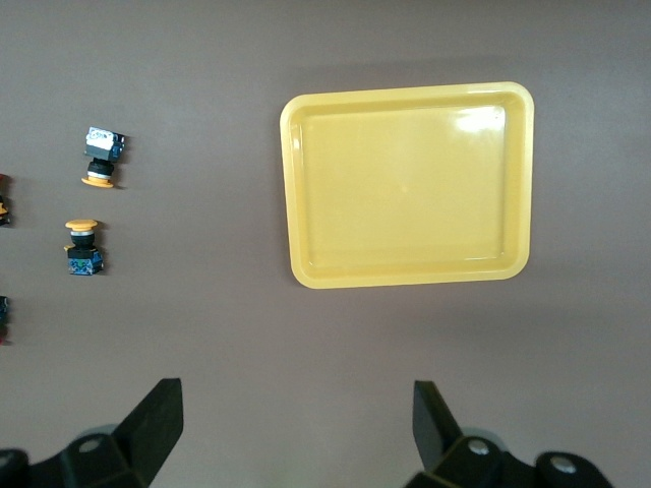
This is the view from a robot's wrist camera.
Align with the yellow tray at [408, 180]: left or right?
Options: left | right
right
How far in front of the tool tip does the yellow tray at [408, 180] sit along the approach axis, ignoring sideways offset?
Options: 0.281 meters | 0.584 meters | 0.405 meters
0.405 meters
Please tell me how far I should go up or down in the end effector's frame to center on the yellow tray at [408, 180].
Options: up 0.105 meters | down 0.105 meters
up 0.105 meters
